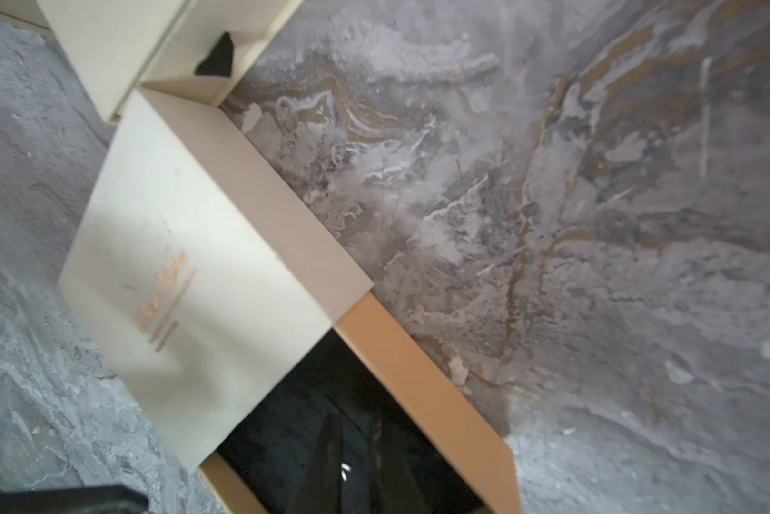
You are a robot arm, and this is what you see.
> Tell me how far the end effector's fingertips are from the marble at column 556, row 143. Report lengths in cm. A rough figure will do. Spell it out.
Ten centimetres.
